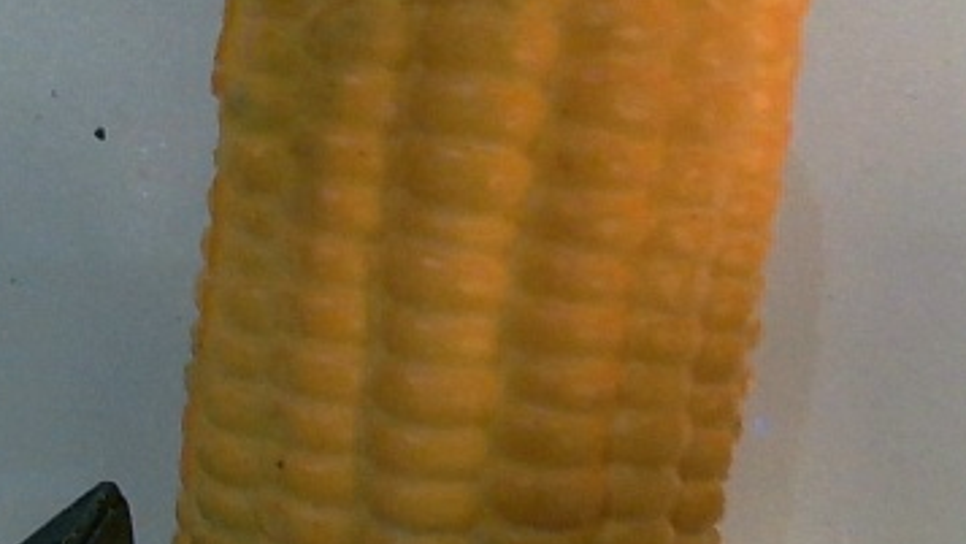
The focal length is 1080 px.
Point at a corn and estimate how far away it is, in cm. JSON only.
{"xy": [504, 66], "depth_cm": 7.5}
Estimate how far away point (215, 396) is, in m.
0.084
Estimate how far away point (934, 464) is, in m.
0.132
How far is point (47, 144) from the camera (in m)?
0.126
